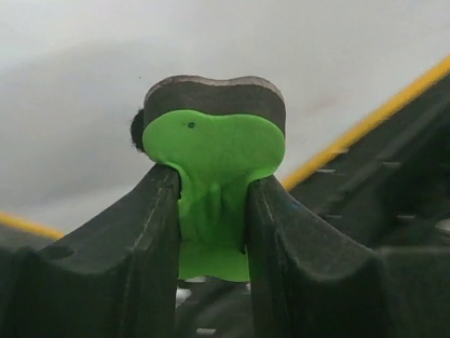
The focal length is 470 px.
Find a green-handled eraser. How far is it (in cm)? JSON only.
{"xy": [213, 120], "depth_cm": 12.0}
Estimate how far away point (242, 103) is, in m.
0.122
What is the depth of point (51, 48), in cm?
24.3
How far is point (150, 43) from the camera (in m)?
0.269
